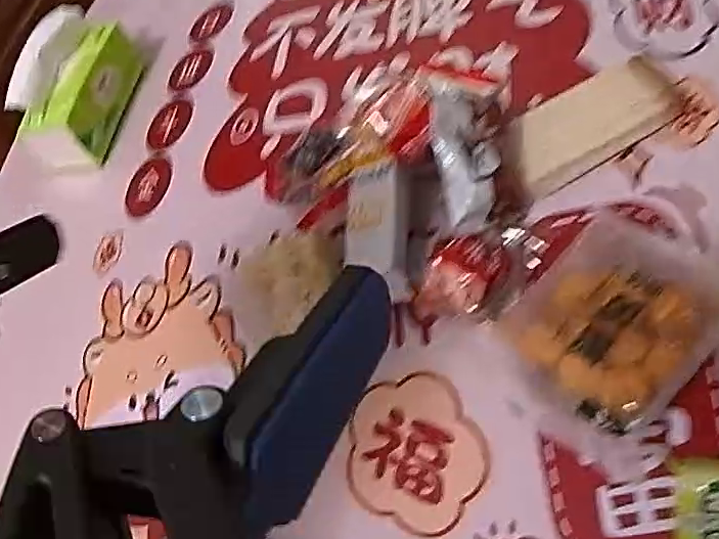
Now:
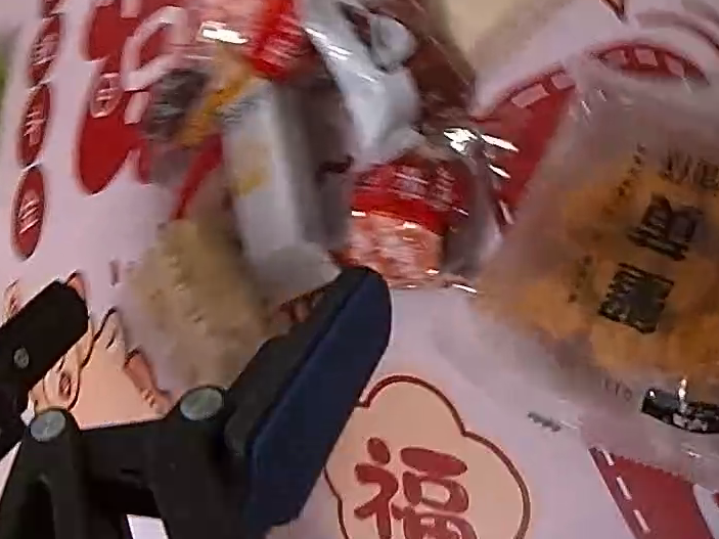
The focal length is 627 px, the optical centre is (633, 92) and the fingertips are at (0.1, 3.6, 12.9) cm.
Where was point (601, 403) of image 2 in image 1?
[556, 408]
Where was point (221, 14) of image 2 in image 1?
[379, 112]
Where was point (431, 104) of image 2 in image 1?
[500, 208]
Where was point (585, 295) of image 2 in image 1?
[562, 338]
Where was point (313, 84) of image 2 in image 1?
[421, 173]
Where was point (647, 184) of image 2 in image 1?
[618, 284]
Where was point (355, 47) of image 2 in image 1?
[459, 158]
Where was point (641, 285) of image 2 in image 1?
[596, 338]
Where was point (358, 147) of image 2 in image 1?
[446, 223]
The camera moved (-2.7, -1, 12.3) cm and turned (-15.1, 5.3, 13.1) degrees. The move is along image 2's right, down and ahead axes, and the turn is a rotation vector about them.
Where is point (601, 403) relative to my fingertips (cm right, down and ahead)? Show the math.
Same point in image 1: (556, 408)
Lens distortion: too large to triangulate
Depth ≈ 15.9 cm
Right of the camera ≈ -0.9 cm
Down from the camera ≈ 8.6 cm
Offset = (right, down, depth) − fingertips = (-0.9, 8.6, 15.9) − (0.1, 3.6, 12.9) = (-1.0, 5.0, 3.0) cm
Would the fingertips close on that exact spot? no
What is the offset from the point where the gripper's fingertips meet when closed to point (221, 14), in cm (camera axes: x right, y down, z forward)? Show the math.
Same point in image 1: (379, 112)
Lens distortion: too large to triangulate
Depth ≈ 18.8 cm
Right of the camera ≈ -14.8 cm
Down from the camera ≈ -2.8 cm
Offset = (right, down, depth) − fingertips = (-14.8, -2.8, 18.8) − (0.1, 3.6, 12.9) = (-14.9, -6.4, 5.9) cm
Would the fingertips close on that exact spot? no
